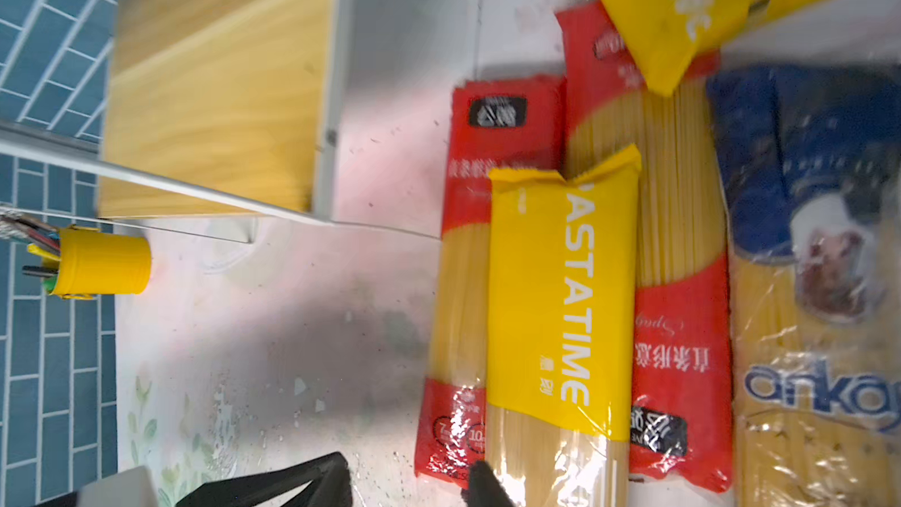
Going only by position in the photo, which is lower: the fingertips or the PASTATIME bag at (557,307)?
The fingertips
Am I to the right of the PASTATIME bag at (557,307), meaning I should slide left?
No
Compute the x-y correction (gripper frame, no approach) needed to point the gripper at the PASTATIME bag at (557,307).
9.6 centimeters to the right; 4.3 centimeters down
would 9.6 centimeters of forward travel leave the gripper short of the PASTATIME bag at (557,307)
Yes
